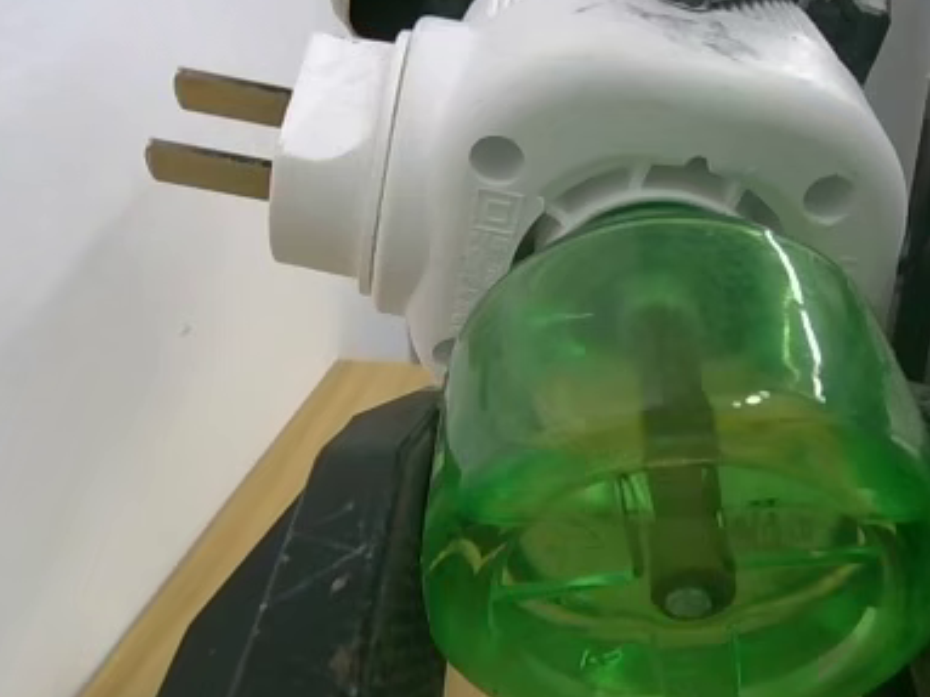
Answer true or false: the green translucent plastic liquid bottle at (690, 537) is to the right of the small white cap at (329, 168). -> true
Put a dot at the midpoint of the green translucent plastic liquid bottle at (690, 537) and the small white cap at (329, 168): is the small white cap at (329, 168) to the dot's right or left? -> left
If paint floods the photo upward from the bottom, does the small white cap at (329, 168) stay clear of it longer than the green translucent plastic liquid bottle at (690, 537)? -> yes
